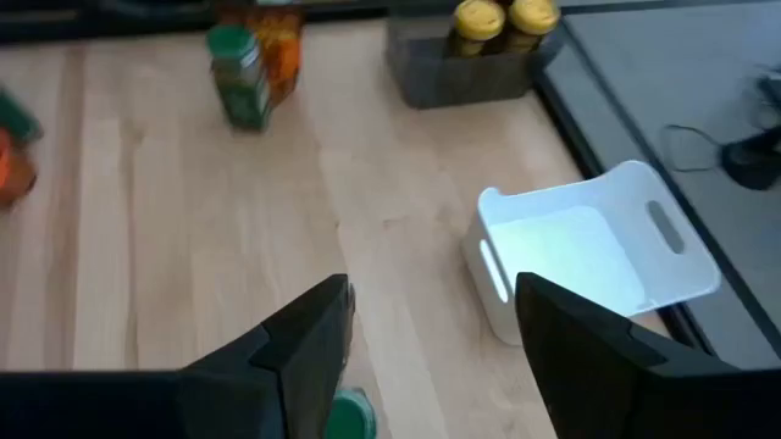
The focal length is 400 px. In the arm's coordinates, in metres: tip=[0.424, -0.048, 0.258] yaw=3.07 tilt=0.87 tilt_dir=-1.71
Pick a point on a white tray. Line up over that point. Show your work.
White tray: at (601, 233)
Where the gripper would land: (378, 391)
Error right in the image ≈ 0.242 m
Error up in the image ≈ 0.164 m
Image right, in the arm's axes = (cos(yaw), sin(yaw)) = (cos(3.07), sin(3.07)) = (-0.997, 0.072)
Image up, in the arm's axes = (-sin(yaw), cos(yaw)) = (-0.072, -0.997)
Move = error right × image right + error up × image up = 0.242 × (-0.997, 0.072) + 0.164 × (-0.072, -0.997) = (-0.253, -0.146) m
Target = tip + move = (0.424, -0.048) + (-0.253, -0.146) = (0.171, -0.194) m
Length of the move = √((-0.253)² + (-0.146)²) = 0.292 m
Lined up already (within 0.02 m)? 0.292 ≥ 0.02, so no
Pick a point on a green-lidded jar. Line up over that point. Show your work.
Green-lidded jar: at (237, 60)
Where the gripper would land: (378, 391)
Error right in the image ≈ -0.140 m
Error up in the image ≈ 0.260 m
Image right, in the arm's axes = (cos(yaw), sin(yaw)) = (cos(3.07), sin(3.07)) = (-0.997, 0.072)
Image up, in the arm's axes = (-sin(yaw), cos(yaw)) = (-0.072, -0.997)
Move = error right × image right + error up × image up = -0.140 × (-0.997, 0.072) + 0.260 × (-0.072, -0.997) = (0.121, -0.269) m
Target = tip + move = (0.424, -0.048) + (0.121, -0.269) = (0.545, -0.317) m
Length of the move = √(0.121² + (-0.269)²) = 0.295 m
Lined up already (within 0.02 m)? 0.295 ≥ 0.02, so no
